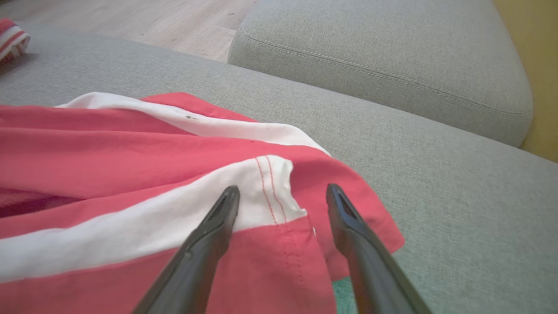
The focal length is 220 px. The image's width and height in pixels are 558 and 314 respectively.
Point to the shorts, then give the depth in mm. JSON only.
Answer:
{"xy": [130, 174], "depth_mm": 128}

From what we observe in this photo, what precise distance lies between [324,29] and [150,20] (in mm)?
1181

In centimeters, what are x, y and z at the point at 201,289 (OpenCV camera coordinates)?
(-2.4, 3.6, 6.6)

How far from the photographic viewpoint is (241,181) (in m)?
0.109

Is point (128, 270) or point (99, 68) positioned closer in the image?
point (128, 270)

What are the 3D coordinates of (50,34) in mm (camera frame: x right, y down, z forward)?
(-341, -209, 295)

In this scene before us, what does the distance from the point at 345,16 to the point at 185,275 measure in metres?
0.468

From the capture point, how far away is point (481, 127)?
331mm

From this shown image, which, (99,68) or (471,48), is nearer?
(99,68)

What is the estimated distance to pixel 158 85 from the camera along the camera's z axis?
228 millimetres

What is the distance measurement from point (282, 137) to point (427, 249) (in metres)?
0.128

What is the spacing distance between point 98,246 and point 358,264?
116 mm

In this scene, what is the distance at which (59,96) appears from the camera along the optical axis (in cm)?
21.0

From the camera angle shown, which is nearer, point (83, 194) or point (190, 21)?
point (83, 194)

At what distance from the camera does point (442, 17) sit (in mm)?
394

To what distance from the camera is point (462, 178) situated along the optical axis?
18.6 cm

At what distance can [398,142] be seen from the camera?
8.13 inches

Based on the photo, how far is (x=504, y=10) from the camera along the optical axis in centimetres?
52.3
